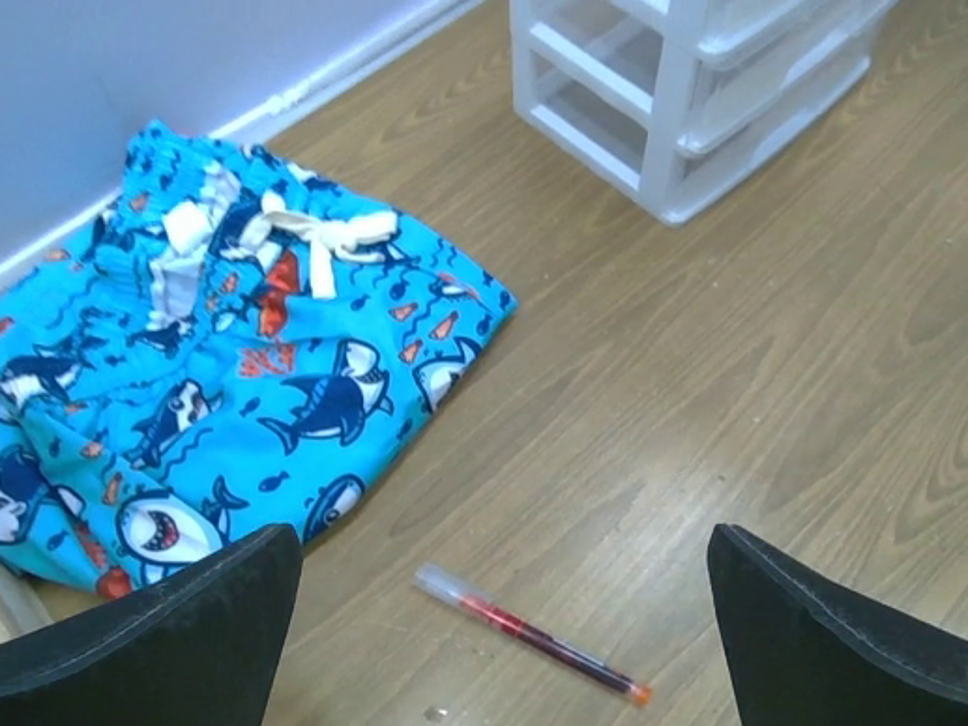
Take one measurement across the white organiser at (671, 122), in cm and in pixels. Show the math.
Real span ≈ 23.1 cm
Edges: (517, 108), (826, 108)
Apparent span = 826 - 517 = 309 px
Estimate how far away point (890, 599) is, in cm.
40.8
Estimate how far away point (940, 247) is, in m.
0.505
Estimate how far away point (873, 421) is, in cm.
45.2
